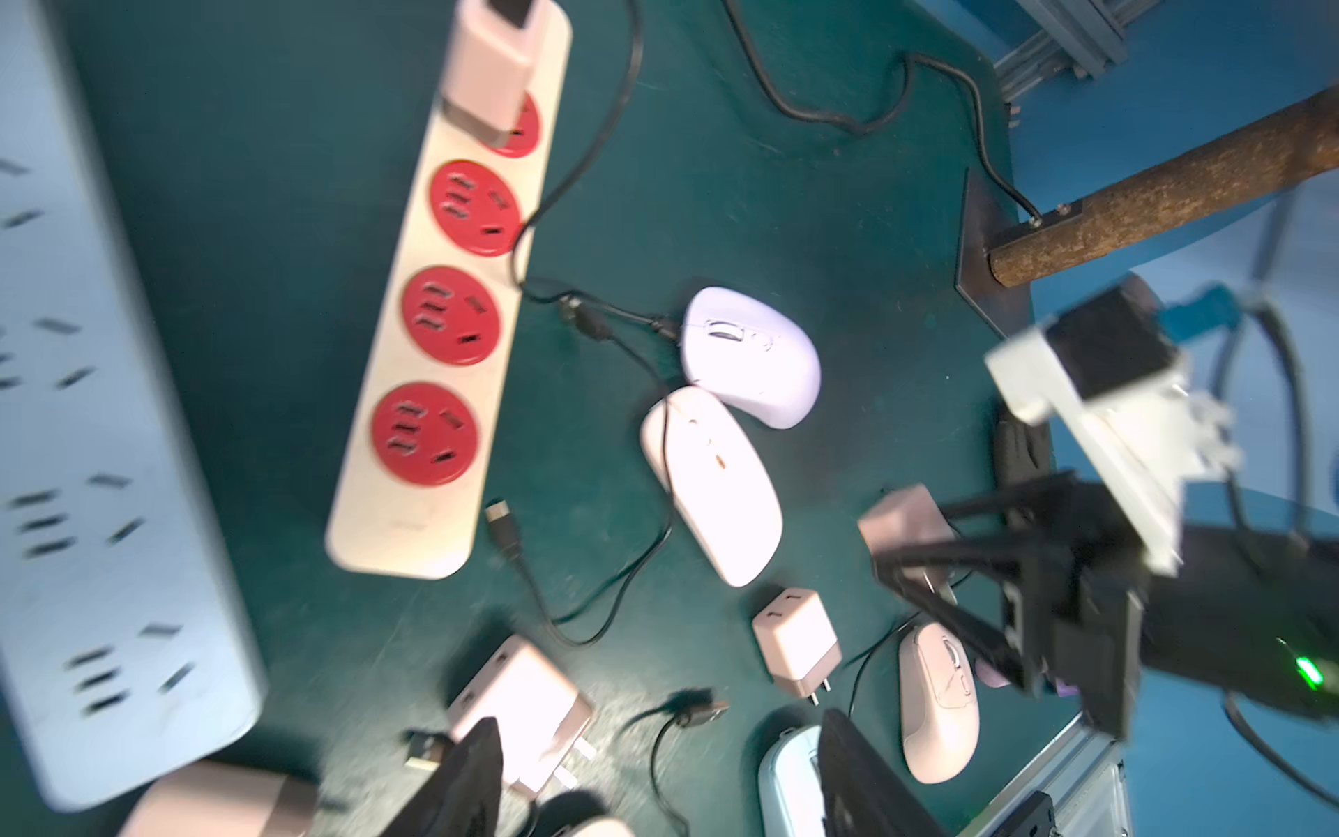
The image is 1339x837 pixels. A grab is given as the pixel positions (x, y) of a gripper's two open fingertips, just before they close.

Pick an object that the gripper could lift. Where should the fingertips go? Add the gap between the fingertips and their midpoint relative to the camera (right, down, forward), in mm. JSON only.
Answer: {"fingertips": [[764, 579], [792, 710]], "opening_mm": 76, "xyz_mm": [71, 107, 281]}

